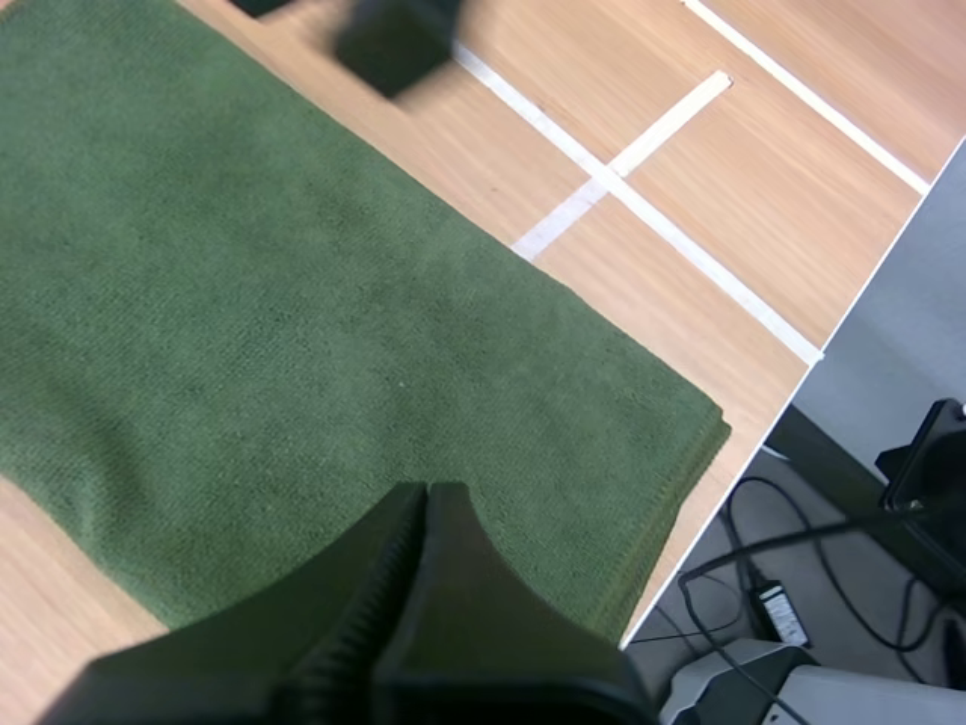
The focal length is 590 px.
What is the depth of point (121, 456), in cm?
21.6
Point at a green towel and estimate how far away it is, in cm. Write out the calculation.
Position in the image: (257, 333)
Opposite edges: (122, 583), (415, 182)
Span in pixels = √((415 - 122)² + (583 - 182)²) = 497 px
True span ≈ 20.0 cm
Depth = focal length · true span / span in pixels = 590 · 20.0 / 497 = 23.7 cm
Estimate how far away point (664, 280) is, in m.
0.298
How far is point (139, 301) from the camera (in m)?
0.238
